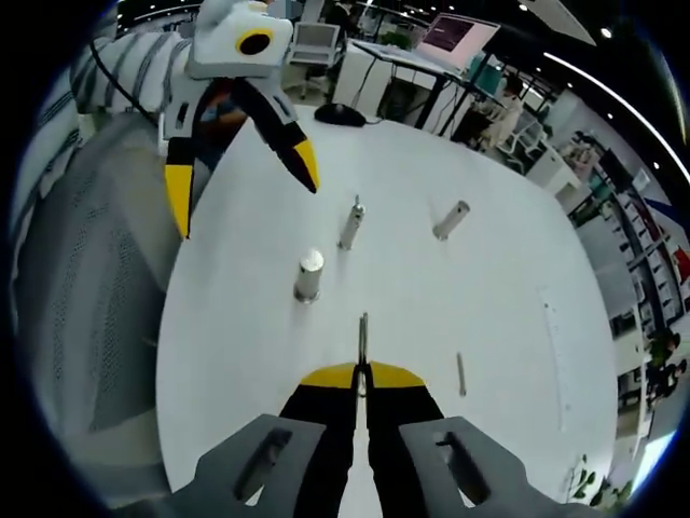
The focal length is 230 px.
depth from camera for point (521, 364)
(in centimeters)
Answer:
about 25 cm
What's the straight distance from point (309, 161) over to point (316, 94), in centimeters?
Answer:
about 289 cm
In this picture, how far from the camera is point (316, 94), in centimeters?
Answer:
about 223 cm
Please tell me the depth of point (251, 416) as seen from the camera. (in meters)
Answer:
about 0.15 m
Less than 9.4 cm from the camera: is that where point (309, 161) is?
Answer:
no
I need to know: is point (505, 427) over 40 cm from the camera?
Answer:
no
